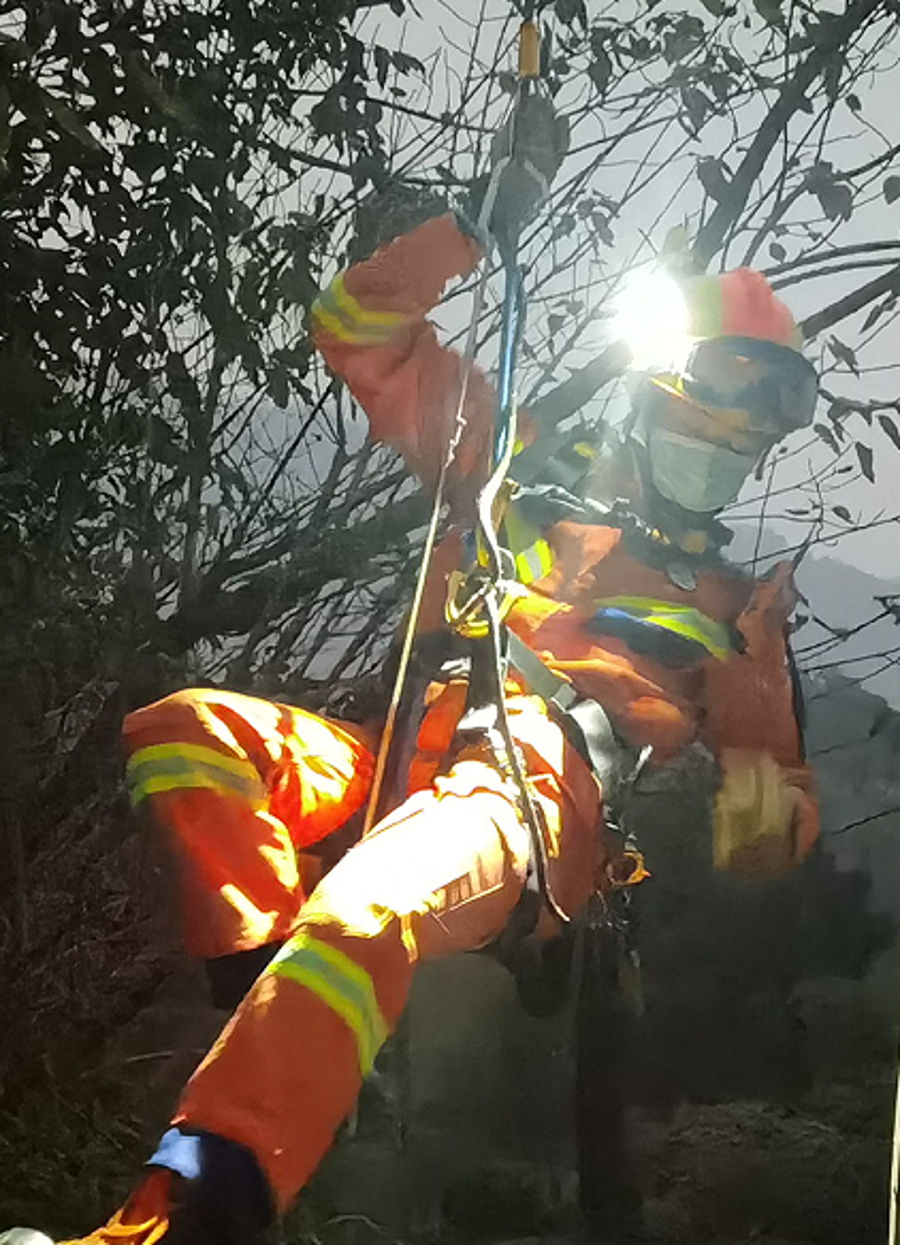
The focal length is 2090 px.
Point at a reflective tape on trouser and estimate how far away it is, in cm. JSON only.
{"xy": [335, 990], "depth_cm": 292.6}
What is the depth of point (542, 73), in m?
3.243
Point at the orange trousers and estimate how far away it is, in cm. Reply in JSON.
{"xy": [359, 913], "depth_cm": 292.8}
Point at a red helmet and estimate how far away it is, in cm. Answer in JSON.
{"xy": [745, 352], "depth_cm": 319.3}
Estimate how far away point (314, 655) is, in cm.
324.3
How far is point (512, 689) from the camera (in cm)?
316.5
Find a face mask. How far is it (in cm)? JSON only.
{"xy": [696, 472], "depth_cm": 320.9}
